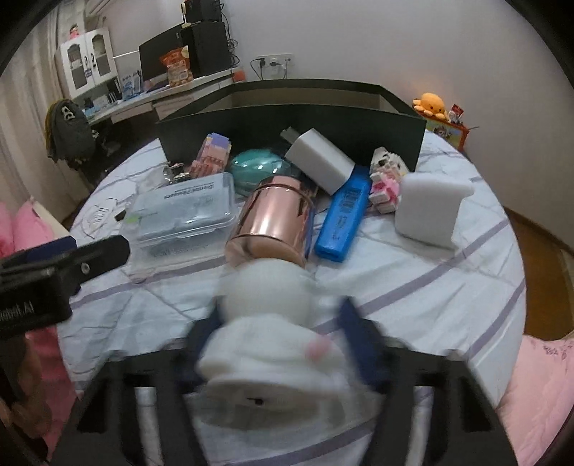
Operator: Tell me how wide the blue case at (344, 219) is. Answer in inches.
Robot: My estimate is 1.0 in.
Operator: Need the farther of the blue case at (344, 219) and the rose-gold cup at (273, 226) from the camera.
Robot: It would be the blue case.
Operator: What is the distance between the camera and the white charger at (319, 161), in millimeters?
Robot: Roughly 159 mm.
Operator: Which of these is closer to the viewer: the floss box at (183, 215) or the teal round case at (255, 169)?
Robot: The floss box is nearer.
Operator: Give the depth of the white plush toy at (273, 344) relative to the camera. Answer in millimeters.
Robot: Roughly 67 mm.
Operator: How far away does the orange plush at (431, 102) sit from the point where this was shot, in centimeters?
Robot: About 75.5 cm.
